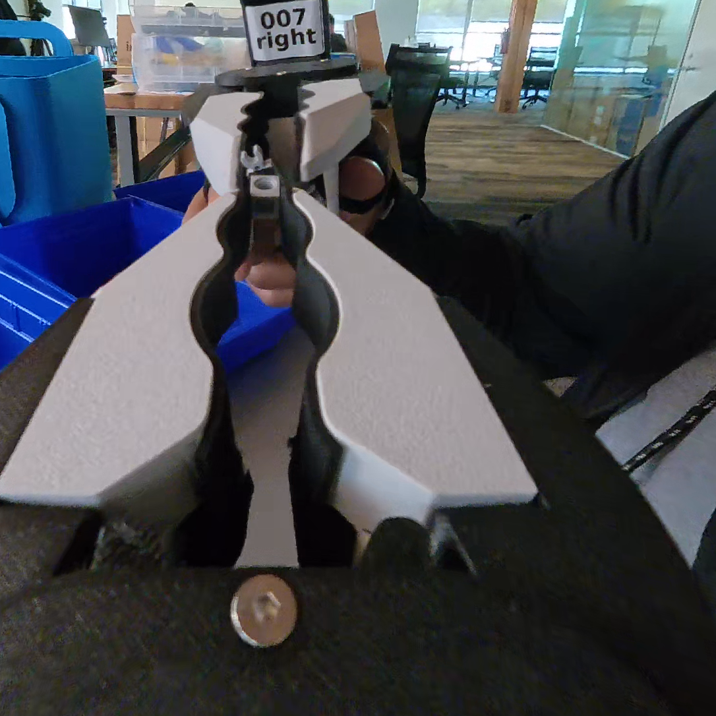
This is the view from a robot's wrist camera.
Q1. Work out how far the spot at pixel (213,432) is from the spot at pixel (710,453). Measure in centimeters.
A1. 31.2 centimeters

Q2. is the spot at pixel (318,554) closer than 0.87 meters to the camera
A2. yes

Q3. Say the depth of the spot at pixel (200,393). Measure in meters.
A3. 0.077 meters

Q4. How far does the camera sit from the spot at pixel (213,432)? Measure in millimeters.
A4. 74 millimeters

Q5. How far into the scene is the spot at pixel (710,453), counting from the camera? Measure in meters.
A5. 0.319 meters

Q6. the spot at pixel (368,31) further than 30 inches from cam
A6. yes

